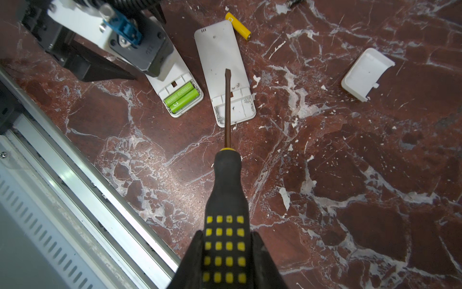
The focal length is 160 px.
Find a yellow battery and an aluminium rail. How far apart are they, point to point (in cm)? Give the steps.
Yellow battery: at (237, 26), depth: about 22.3 cm
Aluminium rail: at (75, 180), depth: about 23.9 cm
Difference across the image: about 31.0 cm
Depth difference = 23.9 - 22.3 = 1.6 cm
Total distance = sqrt(difference across the image^2 + depth difference^2) = sqrt(31.0^2 + 1.6^2) = 31.0 cm
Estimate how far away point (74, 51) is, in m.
0.167
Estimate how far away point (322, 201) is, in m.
0.209
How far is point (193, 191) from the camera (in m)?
0.224
